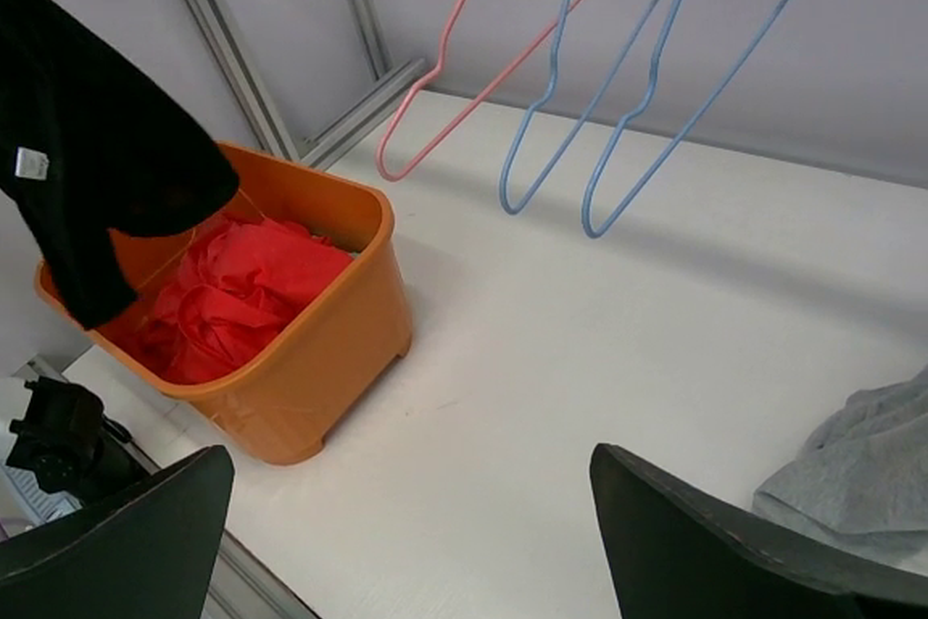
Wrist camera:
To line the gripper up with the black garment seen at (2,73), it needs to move 27.2 cm left.
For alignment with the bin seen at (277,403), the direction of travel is left.
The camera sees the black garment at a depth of 41.2 cm.
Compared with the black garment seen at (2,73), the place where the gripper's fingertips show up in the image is lower.
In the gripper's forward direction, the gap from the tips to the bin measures 25.8 cm.
